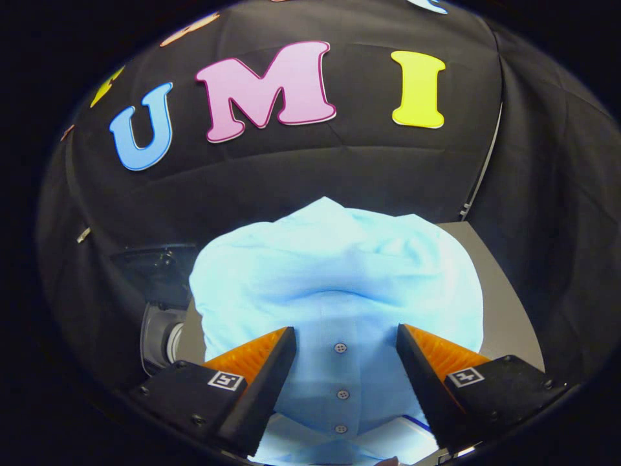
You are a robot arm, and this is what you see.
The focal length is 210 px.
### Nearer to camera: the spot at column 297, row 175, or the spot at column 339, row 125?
spot at column 339, row 125

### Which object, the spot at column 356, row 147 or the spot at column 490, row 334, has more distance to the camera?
spot at column 356, row 147

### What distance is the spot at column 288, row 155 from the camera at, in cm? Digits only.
54.5

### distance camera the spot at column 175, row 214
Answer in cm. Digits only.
66.6

